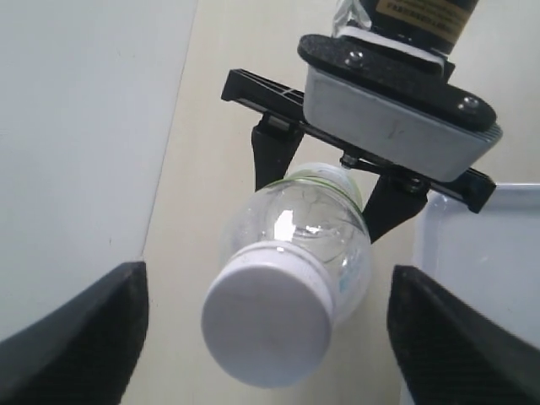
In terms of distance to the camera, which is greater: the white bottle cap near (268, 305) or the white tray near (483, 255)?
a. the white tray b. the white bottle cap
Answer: a.
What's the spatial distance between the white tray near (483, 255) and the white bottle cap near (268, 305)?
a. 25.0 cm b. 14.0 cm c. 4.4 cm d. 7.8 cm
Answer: a.
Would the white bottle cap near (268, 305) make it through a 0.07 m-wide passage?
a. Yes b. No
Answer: a.
